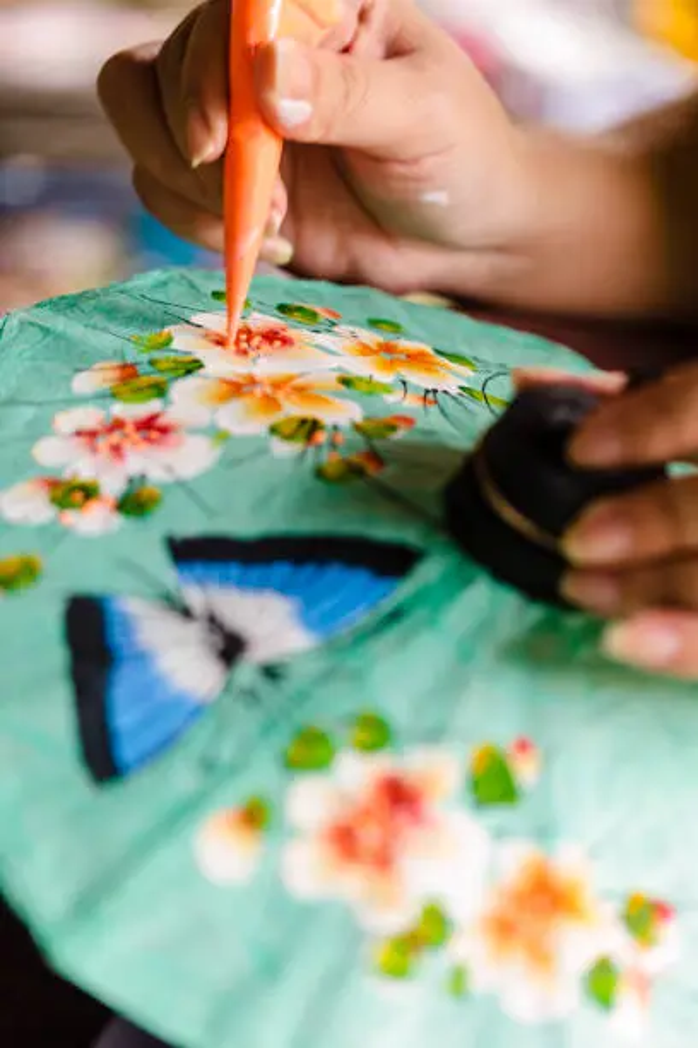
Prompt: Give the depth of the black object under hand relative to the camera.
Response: 41.5 cm

